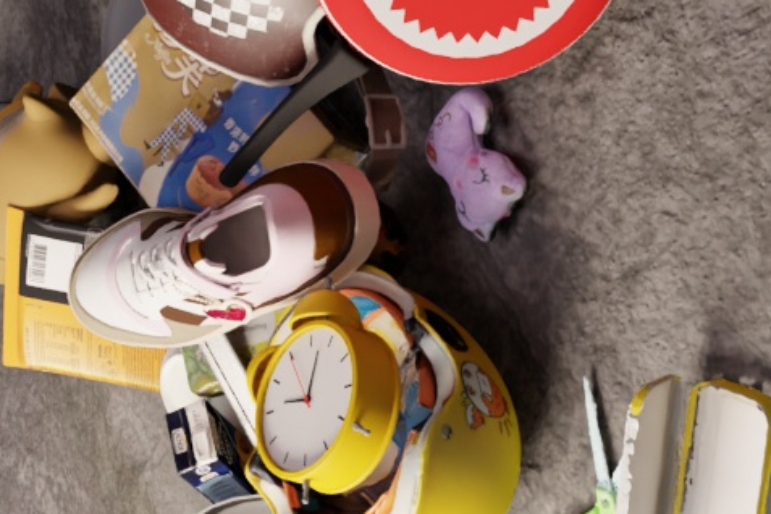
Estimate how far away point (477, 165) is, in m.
1.03
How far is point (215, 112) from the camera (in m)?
1.17
